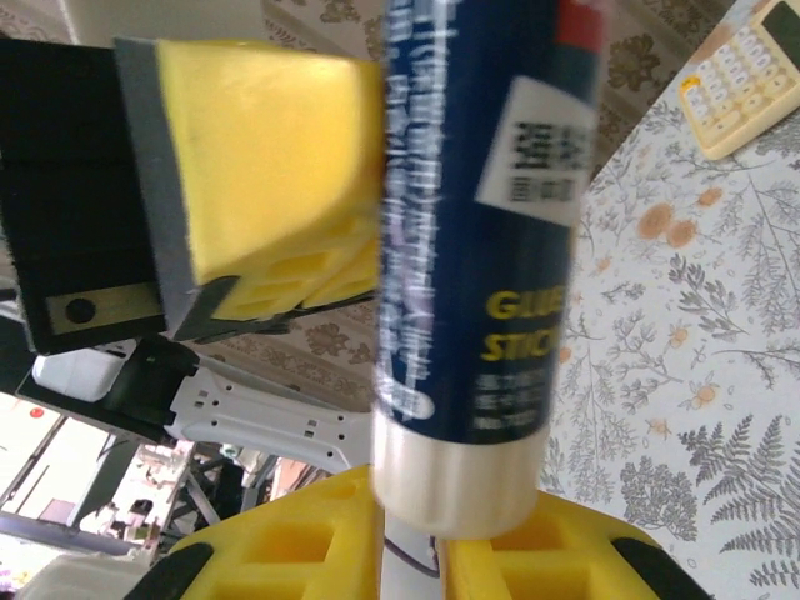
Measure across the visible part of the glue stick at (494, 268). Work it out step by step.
Physical span ≈ 2.3 cm
Endpoints: (382, 265), (569, 270)
Span in the image = sqrt((569 - 382)^2 + (270 - 265)^2) = 187 px
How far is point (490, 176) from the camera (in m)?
0.05
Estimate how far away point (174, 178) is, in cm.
7.1
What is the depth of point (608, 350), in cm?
46.8
